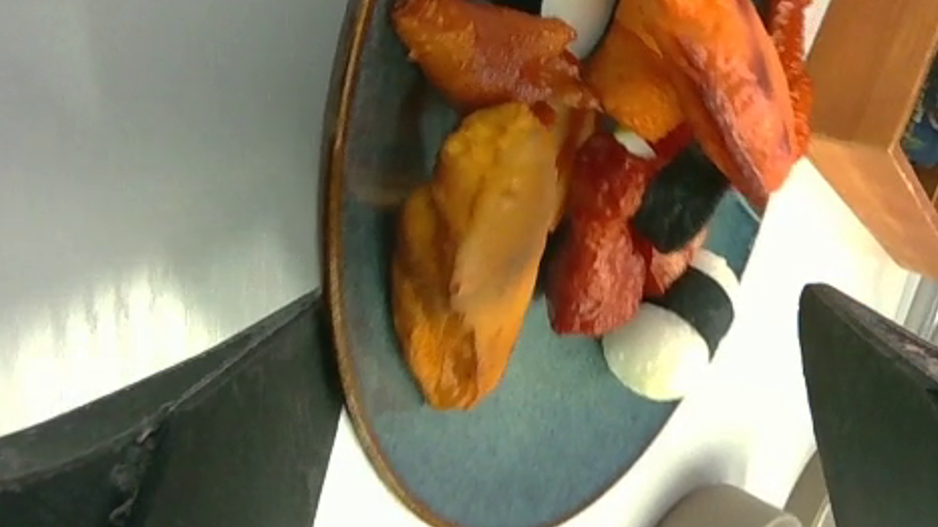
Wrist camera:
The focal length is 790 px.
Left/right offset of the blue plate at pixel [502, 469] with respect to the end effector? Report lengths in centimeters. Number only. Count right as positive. -1.9
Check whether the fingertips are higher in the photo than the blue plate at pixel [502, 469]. yes
